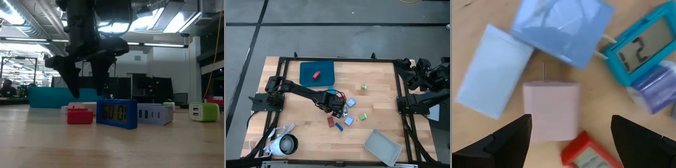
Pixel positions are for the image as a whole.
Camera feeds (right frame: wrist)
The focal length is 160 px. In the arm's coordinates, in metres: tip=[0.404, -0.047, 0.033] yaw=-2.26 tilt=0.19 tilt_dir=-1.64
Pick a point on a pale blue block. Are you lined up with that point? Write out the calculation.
Pale blue block: at (494, 71)
Spot straight below the gripper: (564, 111)
Offset right in the image ≈ -0.052 m
Offset up in the image ≈ 0.031 m
Image right, in the arm's axes = (cos(yaw), sin(yaw)) = (cos(-2.26), sin(-2.26)) = (-0.636, -0.772)
Image up, in the arm's axes = (-sin(yaw), cos(yaw)) = (0.772, -0.636)
Move = offset right × image right + offset up × image up = -0.052 × (-0.636, -0.772) + 0.031 × (0.772, -0.636) = (0.057, 0.020) m
Target = tip + move = (0.404, -0.047) + (0.057, 0.020) = (0.461, -0.027) m
Length of the move = √(0.057² + 0.020²) = 0.060 m
Lined up (within 0.02 m)? 0.060 ≥ 0.02, so no
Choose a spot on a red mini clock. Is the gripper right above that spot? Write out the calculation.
Red mini clock: at (592, 161)
Spot straight below the gripper: (564, 111)
Offset right in the image ≈ 0.032 m
Offset up in the image ≈ -0.061 m
Image right, in the arm's axes = (cos(yaw), sin(yaw)) = (cos(-2.26), sin(-2.26)) = (-0.636, -0.772)
Image up, in the arm's axes = (-sin(yaw), cos(yaw)) = (0.772, -0.636)
Move = offset right × image right + offset up × image up = 0.032 × (-0.636, -0.772) + (-0.061) × (0.772, -0.636) = (-0.067, 0.014) m
Target = tip + move = (0.404, -0.047) + (-0.067, 0.014) = (0.337, -0.033) m
Length of the move = √((-0.067)² + 0.014²) = 0.068 m
Lined up (within 0.02 m)? 0.068 ≥ 0.02, so no
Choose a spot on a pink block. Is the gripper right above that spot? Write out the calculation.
Pink block: at (551, 111)
Spot straight below the gripper: (564, 111)
Offset right in the image ≈ -0.010 m
Offset up in the image ≈ 0.001 m
Image right, in the arm's axes = (cos(yaw), sin(yaw)) = (cos(-2.26), sin(-2.26)) = (-0.636, -0.772)
Image up, in the arm's axes = (-sin(yaw), cos(yaw)) = (0.772, -0.636)
Move = offset right × image right + offset up × image up = -0.010 × (-0.636, -0.772) + 0.001 × (0.772, -0.636) = (0.007, 0.007) m
Target = tip + move = (0.404, -0.047) + (0.007, 0.007) = (0.411, -0.040) m
Length of the move = √(0.007² + 0.007²) = 0.010 m
Lined up (within 0.02 m)? 0.010 < 0.02, so yes
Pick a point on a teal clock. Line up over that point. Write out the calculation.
Teal clock: at (645, 42)
Spot straight below the gripper: (564, 111)
Offset right in the image ≈ 0.073 m
Offset up in the image ≈ 0.053 m
Image right, in the arm's axes = (cos(yaw), sin(yaw)) = (cos(-2.26), sin(-2.26)) = (-0.636, -0.772)
Image up, in the arm's axes = (-sin(yaw), cos(yaw)) = (0.772, -0.636)
Move = offset right × image right + offset up × image up = 0.073 × (-0.636, -0.772) + 0.053 × (0.772, -0.636) = (-0.006, -0.090) m
Target = tip + move = (0.404, -0.047) + (-0.006, -0.090) = (0.398, -0.137) m
Length of the move = √((-0.006)² + (-0.090)²) = 0.090 m
Already lined up (within 0.02 m)? 0.090 ≥ 0.02, so no
